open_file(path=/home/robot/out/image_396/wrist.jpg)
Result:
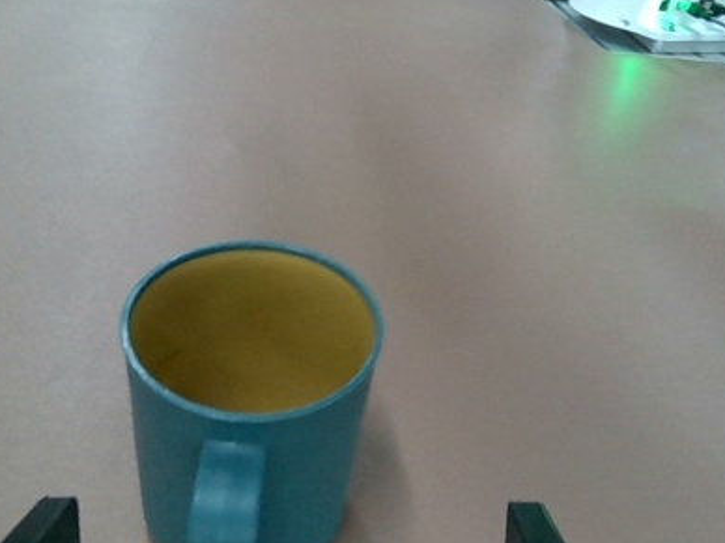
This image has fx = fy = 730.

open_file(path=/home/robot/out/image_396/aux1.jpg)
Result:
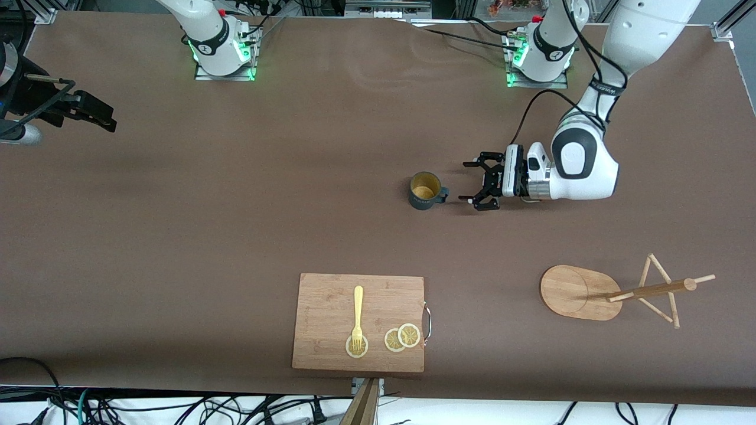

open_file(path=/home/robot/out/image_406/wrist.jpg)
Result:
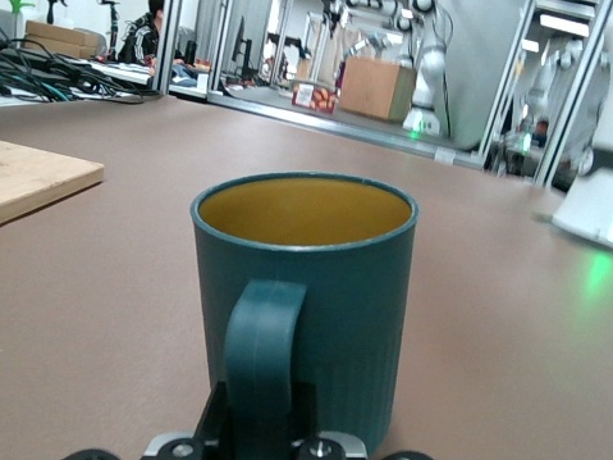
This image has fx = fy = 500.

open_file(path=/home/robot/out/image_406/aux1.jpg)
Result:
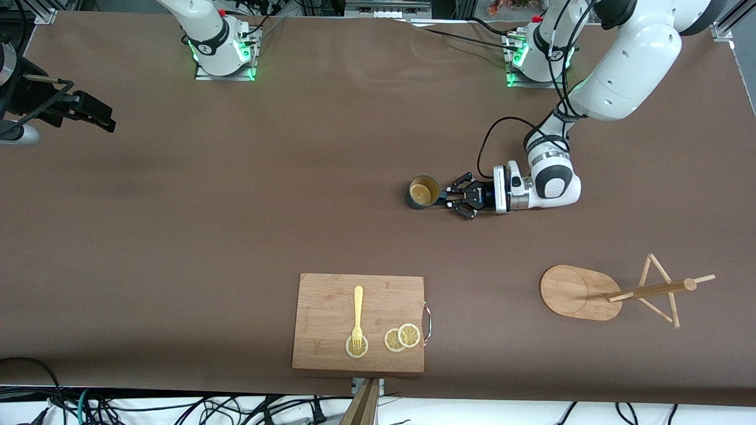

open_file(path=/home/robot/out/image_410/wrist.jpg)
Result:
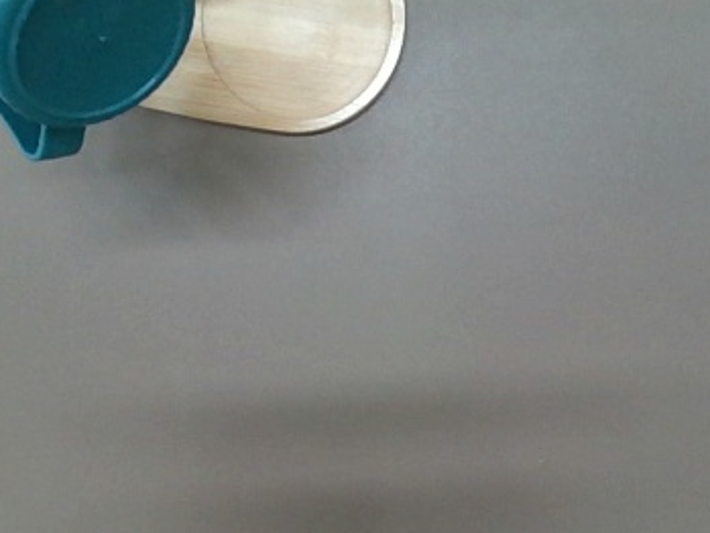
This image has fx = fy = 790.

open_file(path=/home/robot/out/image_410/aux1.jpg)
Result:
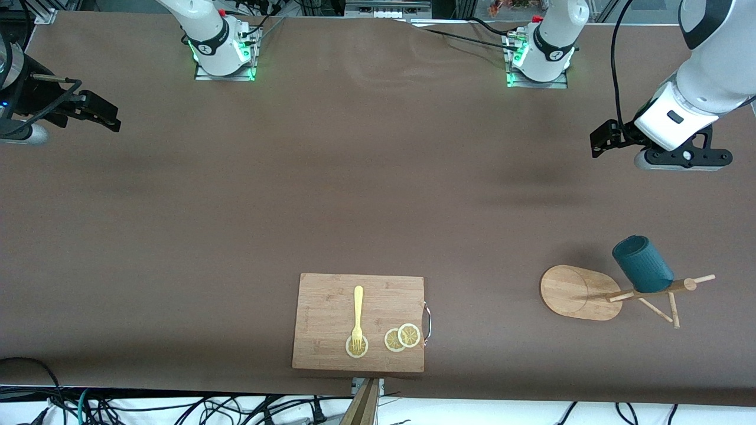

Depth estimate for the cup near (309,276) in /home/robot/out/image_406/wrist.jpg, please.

5.6 inches

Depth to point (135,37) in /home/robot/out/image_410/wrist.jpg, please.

11.0 inches

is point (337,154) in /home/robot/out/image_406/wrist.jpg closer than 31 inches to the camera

nope

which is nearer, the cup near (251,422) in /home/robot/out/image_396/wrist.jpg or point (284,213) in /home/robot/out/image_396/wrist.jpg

the cup near (251,422) in /home/robot/out/image_396/wrist.jpg

